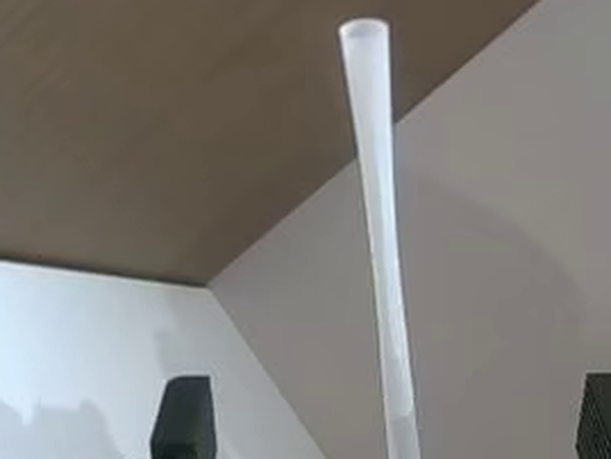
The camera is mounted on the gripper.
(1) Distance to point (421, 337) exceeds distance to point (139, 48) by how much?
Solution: About 30.4 cm.
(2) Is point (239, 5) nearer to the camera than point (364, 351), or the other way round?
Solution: Point (239, 5).
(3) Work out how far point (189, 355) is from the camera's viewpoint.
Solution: About 71.9 cm.
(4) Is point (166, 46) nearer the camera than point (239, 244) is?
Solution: Yes.
